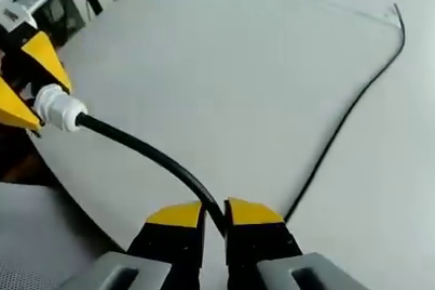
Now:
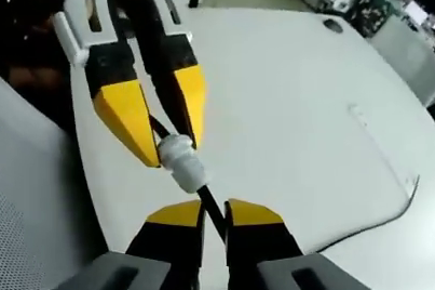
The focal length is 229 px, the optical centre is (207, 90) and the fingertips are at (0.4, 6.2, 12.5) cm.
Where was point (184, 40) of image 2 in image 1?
[24, 25]
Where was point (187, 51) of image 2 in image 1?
[29, 30]
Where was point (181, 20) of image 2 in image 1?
[19, 15]
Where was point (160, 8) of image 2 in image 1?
[1, 21]
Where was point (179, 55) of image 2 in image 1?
[23, 36]
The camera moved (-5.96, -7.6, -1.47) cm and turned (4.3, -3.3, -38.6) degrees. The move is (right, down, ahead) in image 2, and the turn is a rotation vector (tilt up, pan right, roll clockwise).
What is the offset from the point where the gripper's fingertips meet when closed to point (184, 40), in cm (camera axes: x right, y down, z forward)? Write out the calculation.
In image 1: (24, 25)
Lens distortion: too large to triangulate
Depth by eye ≈ 14.5 cm
Right of the camera = (x − centre x) × depth / focal length = (184 − 207) × 14.5 / 229 = -1.5 cm
Down from the camera = (y − centre y) × depth / focal length = (40 − 90) × 14.5 / 229 = -3.2 cm
Offset = (right, down, depth) − fingertips = (-1.5, -3.2, 14.5) − (0.4, 6.2, 12.5) = (-1.9, -9.4, 2.0) cm
Between the fingers? no
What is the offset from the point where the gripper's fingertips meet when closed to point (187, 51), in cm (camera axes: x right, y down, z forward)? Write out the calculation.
In image 1: (29, 30)
Lens distortion: too large to triangulate
Depth by eye ≈ 14.4 cm
Right of the camera = (x − centre x) × depth / focal length = (187 − 207) × 14.4 / 229 = -1.3 cm
Down from the camera = (y − centre y) × depth / focal length = (51 − 90) × 14.4 / 229 = -2.5 cm
Offset = (right, down, depth) − fingertips = (-1.3, -2.5, 14.4) − (0.4, 6.2, 12.5) = (-1.7, -8.7, 1.9) cm
Between the fingers? no
